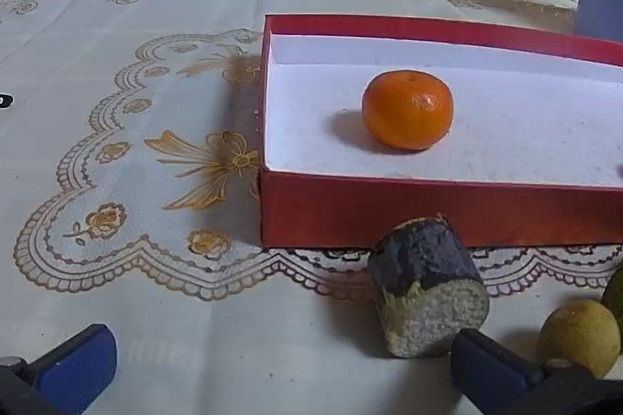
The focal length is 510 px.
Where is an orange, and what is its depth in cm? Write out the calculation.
Position in the image: (407, 110)
Endpoints: (407, 69), (407, 151)
Span in the image = 151 − 69 = 82 px
Actual span ≈ 4.0 cm
Distance from the camera = focal length × actual span ÷ span in the image = 510 × 4.0 ÷ 82 = 24.9 cm
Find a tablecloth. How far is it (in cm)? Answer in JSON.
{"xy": [177, 324], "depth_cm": 16.1}
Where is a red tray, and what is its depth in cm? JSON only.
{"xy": [518, 211], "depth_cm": 17.6}
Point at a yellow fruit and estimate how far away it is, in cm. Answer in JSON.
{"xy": [578, 338], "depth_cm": 13.0}
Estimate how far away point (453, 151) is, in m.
0.244
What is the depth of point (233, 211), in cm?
20.7
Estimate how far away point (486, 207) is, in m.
0.175
